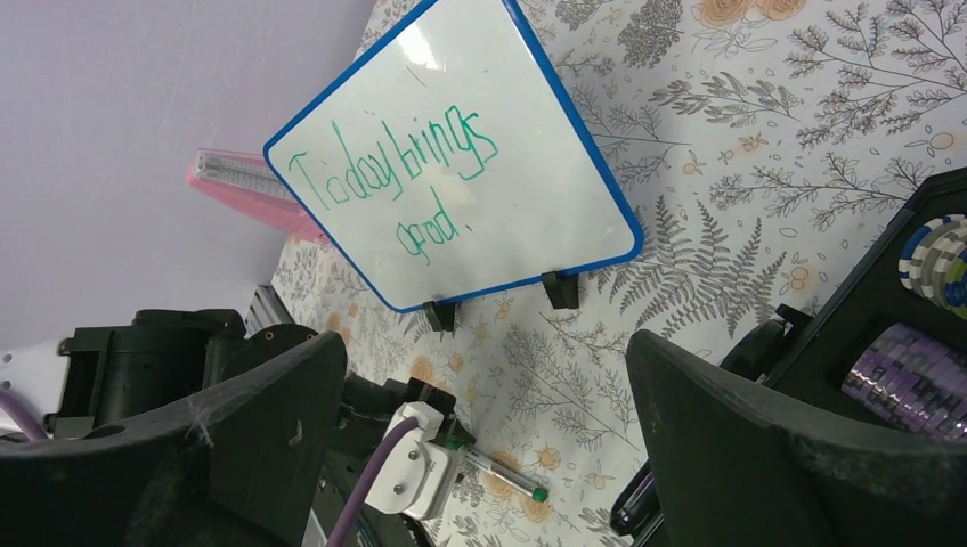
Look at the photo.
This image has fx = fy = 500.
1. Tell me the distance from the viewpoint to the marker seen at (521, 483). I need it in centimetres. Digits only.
40.5
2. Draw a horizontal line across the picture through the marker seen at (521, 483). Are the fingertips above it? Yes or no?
yes
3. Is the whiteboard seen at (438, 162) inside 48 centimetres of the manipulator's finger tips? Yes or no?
yes
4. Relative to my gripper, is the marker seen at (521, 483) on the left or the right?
right
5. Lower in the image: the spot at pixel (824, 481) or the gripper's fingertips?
the spot at pixel (824, 481)
